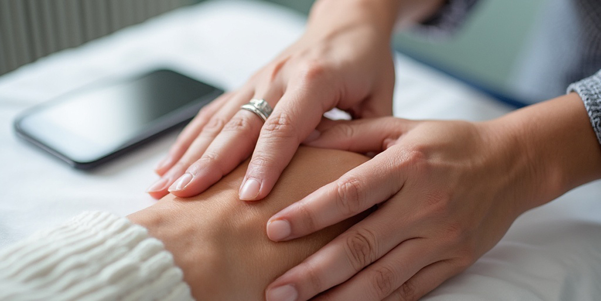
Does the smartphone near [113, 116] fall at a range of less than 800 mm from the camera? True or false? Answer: true
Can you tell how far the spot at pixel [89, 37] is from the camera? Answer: 740 mm
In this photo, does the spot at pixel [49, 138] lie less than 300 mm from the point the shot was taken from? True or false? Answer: false
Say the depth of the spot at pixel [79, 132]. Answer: 541 mm
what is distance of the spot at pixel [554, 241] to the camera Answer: 484 mm
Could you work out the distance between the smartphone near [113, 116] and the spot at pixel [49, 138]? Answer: 47 mm
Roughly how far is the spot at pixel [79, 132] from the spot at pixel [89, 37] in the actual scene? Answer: 222 mm
